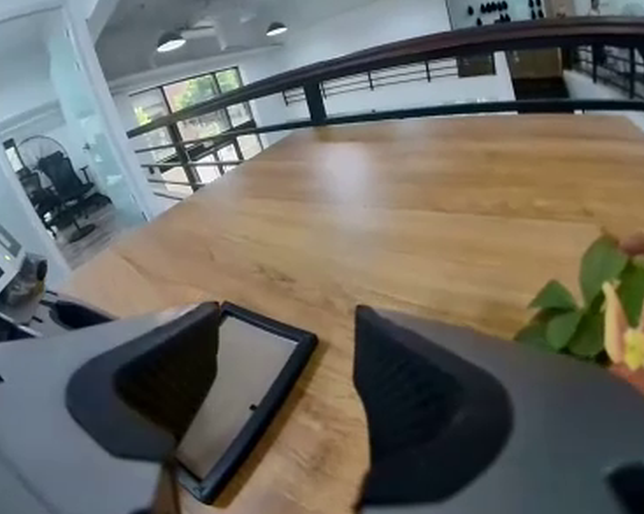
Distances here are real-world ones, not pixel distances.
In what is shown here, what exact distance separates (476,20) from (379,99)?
2.837 m

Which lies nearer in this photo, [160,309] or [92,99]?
[160,309]

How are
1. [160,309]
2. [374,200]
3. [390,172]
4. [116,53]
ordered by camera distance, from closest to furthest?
[160,309] < [374,200] < [390,172] < [116,53]

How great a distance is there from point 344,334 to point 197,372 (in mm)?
174

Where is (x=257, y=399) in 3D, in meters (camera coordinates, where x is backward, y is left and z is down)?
(-0.207, 0.048, 0.115)

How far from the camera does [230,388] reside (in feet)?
0.710

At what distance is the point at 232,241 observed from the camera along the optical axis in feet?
1.303

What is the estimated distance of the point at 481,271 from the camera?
0.259m

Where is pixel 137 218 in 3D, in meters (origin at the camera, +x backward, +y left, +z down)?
(-2.441, 1.979, -0.320)

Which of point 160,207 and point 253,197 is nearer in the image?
point 253,197

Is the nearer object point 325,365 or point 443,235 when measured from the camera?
point 325,365

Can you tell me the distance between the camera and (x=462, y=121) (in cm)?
58.3

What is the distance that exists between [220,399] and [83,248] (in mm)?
3349

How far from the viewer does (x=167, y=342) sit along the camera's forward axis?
0.228 ft

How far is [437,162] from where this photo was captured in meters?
0.449

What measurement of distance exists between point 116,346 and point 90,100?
2.841m

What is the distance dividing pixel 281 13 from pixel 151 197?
16.911 feet

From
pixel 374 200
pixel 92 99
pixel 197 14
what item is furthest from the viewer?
pixel 197 14

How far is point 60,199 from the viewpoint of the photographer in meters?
2.646

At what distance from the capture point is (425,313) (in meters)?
0.242

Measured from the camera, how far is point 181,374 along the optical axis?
3.01 inches

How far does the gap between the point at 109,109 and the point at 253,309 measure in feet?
8.507

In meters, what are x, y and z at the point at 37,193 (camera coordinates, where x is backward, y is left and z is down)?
(-2.347, 3.845, -0.568)
